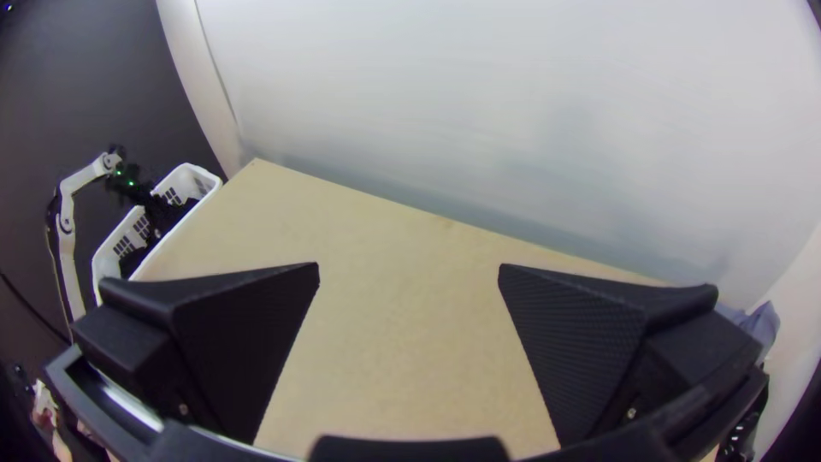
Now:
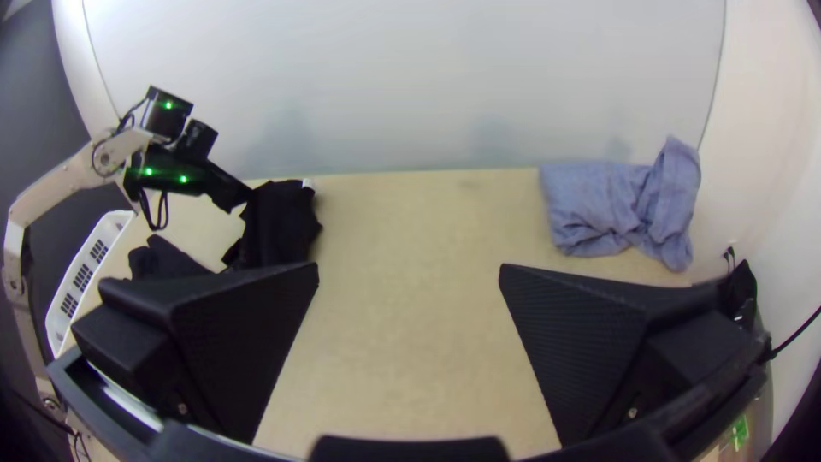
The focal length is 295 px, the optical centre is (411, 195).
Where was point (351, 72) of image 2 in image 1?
[523, 120]
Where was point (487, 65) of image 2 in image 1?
[657, 163]
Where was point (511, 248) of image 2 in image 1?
hidden
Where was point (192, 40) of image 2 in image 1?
[327, 16]
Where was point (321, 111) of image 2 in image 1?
[473, 146]
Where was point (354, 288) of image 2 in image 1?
[489, 376]
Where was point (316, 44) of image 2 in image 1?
[492, 75]
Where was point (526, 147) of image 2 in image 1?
[653, 243]
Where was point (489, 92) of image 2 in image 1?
[647, 188]
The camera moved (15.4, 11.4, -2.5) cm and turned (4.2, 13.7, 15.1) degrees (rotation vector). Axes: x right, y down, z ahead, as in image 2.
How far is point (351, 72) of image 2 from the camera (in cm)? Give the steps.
Same point in image 1: (523, 120)
Lens distortion: too large to triangulate
Depth ≈ 52.1 cm
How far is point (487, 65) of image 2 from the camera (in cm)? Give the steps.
Same point in image 1: (657, 163)
Lens distortion: too large to triangulate
Depth ≈ 47.5 cm
